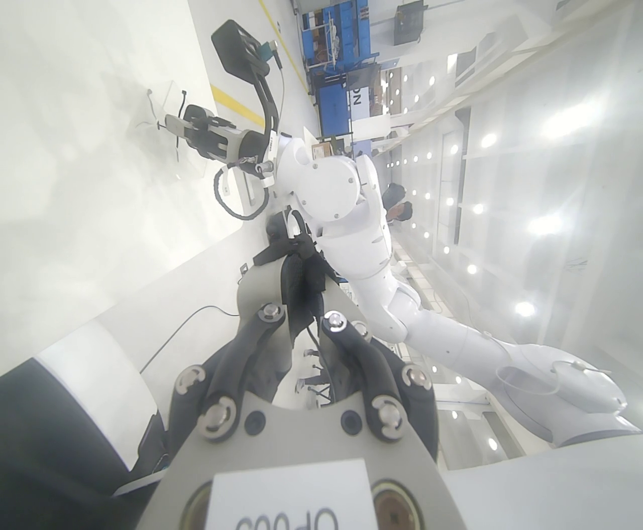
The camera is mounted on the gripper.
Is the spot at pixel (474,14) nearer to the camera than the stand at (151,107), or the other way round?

stand at (151,107)

